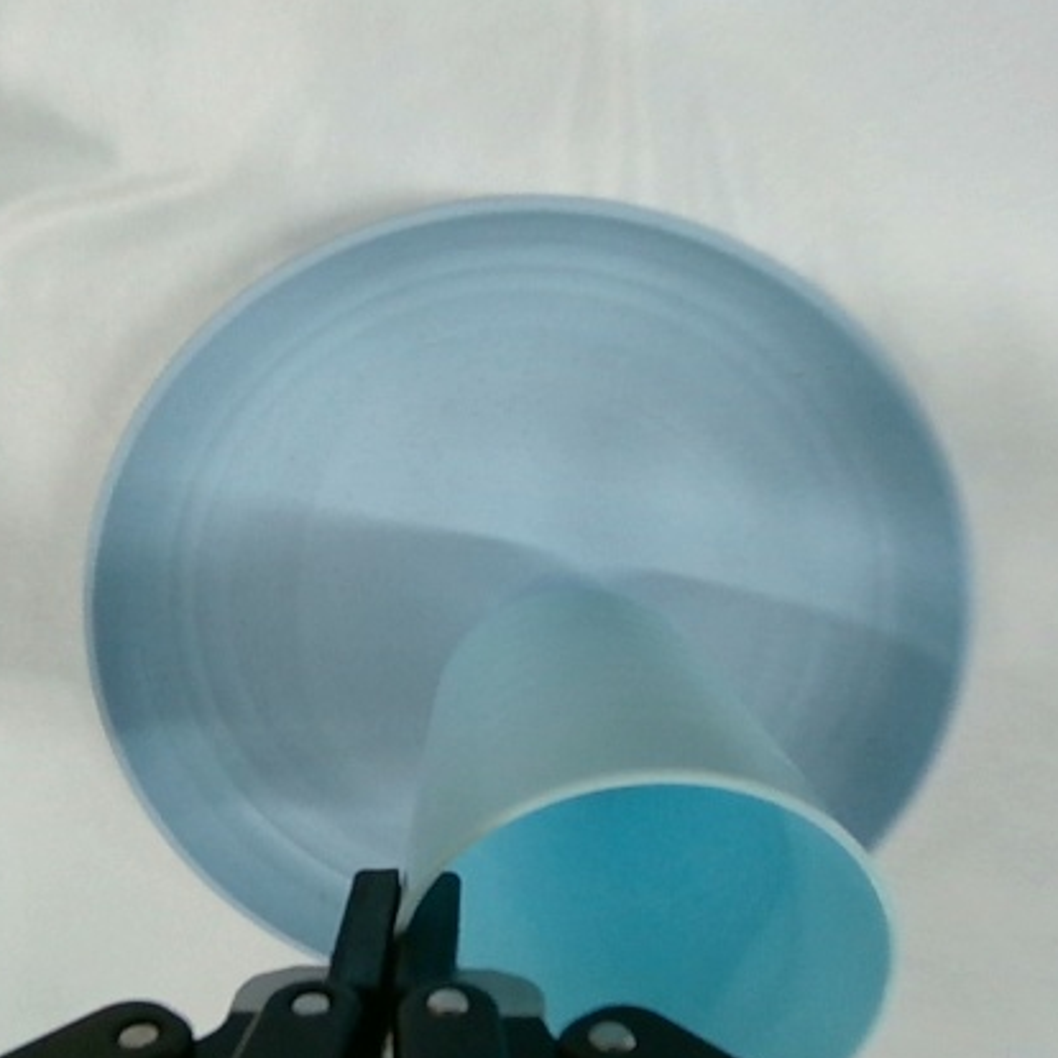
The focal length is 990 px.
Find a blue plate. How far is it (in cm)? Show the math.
Pixel: (476, 402)
Edges: (91, 634), (946, 467)
Size in the image = √((946 - 91)² + (634 - 467)²) = 871 px
Actual size ≈ 19.7 cm
Depth = focal length · actual size / size in the image = 990 · 19.7 / 871 = 22.4 cm
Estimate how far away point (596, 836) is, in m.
0.230
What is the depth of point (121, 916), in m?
0.285
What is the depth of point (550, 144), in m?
0.205
